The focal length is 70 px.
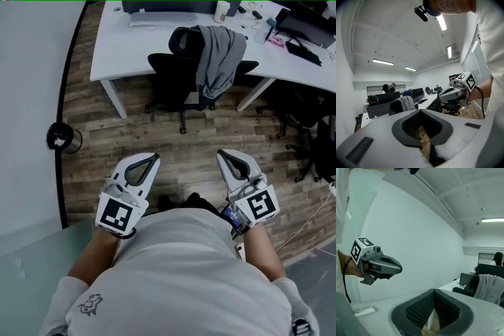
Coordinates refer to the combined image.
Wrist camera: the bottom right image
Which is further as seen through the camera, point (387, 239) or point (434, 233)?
point (434, 233)

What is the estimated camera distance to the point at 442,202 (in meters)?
2.452

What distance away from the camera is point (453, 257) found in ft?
9.116

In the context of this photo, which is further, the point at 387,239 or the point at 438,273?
the point at 438,273

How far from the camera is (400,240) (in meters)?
1.412

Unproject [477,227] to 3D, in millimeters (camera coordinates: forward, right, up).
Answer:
(3142, 3520, 1662)

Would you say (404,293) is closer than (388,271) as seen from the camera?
No

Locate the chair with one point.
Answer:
[472, 285]

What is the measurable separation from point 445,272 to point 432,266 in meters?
0.854

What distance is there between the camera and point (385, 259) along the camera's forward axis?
0.872 ft

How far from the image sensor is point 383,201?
1.123 meters

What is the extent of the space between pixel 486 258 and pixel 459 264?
188.0 centimetres

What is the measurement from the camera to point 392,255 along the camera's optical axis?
133.2 cm

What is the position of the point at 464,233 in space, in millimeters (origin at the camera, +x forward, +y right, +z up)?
(3804, 2967, 1286)

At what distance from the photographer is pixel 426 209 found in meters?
1.773

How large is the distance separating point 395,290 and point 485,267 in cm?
186.8

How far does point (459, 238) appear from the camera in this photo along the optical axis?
128.16 inches

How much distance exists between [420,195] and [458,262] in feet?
11.618
